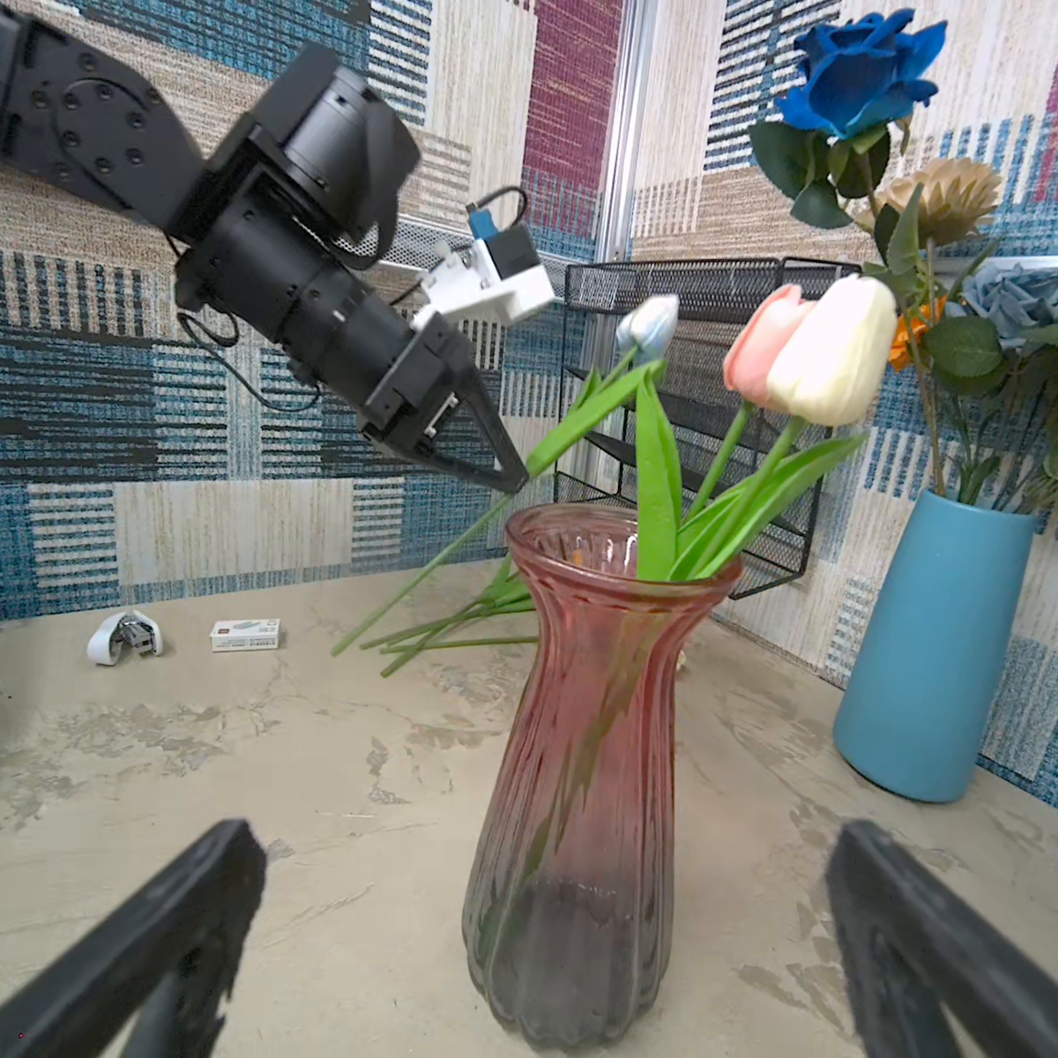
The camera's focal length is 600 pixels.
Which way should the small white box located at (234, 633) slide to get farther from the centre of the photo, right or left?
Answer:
Left
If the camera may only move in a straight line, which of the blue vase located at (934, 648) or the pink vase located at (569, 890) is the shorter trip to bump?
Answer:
The pink vase
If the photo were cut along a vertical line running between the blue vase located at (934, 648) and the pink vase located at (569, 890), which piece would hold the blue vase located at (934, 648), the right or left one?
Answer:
Right
